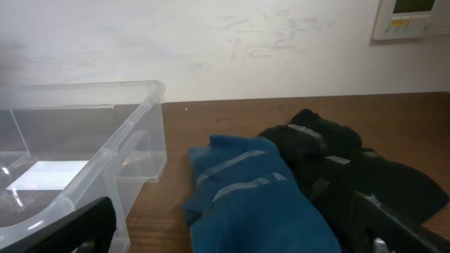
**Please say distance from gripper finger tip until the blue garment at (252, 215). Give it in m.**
0.116 meters

